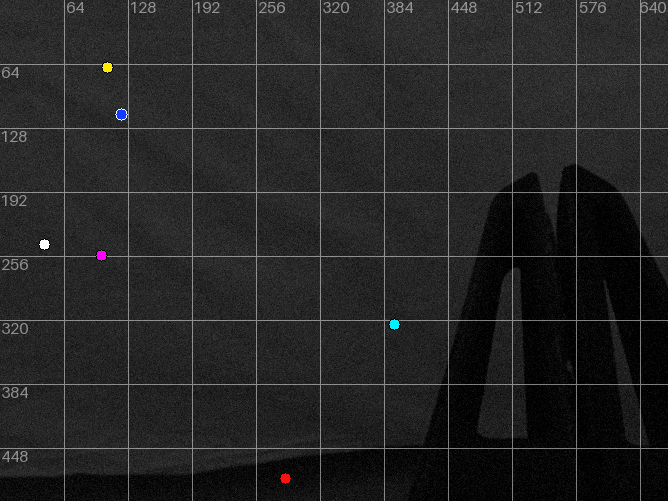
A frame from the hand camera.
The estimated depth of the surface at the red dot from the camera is 0.872 m.
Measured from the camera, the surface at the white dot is 0.603 m away.
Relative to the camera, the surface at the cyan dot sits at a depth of 0.595 m.
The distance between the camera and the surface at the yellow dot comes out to 0.556 m.
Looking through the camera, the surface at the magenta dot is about 0.598 m away.
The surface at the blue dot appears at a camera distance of 0.562 m.
